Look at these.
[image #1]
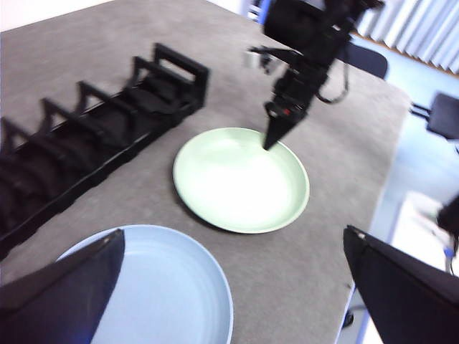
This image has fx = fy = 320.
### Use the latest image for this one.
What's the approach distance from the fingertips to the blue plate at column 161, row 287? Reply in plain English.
Around 183 mm to go.

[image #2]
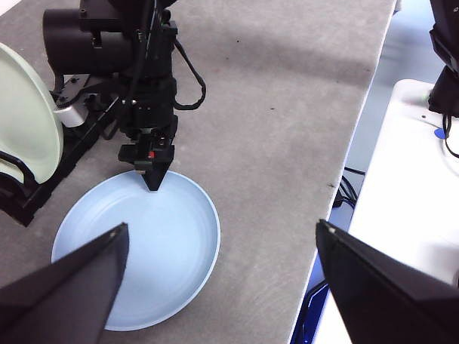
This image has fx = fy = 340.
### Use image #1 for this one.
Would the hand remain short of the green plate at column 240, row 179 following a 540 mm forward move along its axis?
no

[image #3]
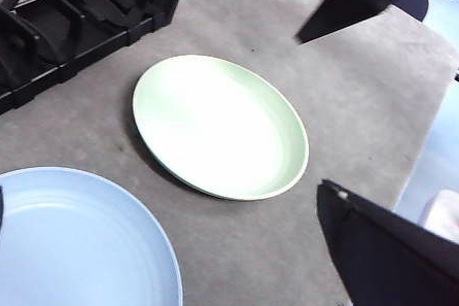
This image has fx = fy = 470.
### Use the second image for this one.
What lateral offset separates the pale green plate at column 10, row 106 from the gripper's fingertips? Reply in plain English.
It's 280 mm left.

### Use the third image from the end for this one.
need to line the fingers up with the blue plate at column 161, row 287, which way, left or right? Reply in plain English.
Left, as far as I can tell.

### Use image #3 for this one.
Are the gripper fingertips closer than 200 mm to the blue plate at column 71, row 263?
no

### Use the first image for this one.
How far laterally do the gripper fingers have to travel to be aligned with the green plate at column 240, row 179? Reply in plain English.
It's 8 mm right.

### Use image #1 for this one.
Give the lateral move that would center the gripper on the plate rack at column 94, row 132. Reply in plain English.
178 mm left to line up with the plate rack at column 94, row 132.

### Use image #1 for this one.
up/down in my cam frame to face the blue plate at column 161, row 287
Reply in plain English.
The answer is down.

